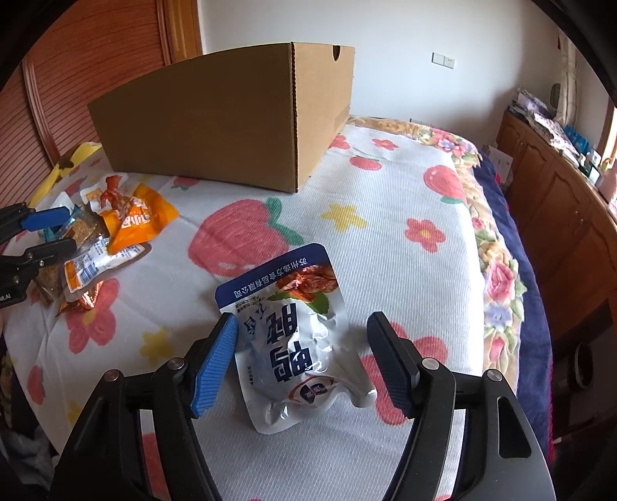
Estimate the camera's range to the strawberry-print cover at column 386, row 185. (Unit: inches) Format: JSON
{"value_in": 8.0}
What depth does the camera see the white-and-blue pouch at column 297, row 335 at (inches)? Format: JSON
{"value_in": 3.8}
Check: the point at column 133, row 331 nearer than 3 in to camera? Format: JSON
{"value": false}
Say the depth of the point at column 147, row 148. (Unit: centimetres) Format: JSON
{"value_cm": 20.1}
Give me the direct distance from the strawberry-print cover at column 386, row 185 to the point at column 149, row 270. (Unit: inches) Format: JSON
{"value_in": 8.2}
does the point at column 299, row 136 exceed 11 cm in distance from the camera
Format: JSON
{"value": true}
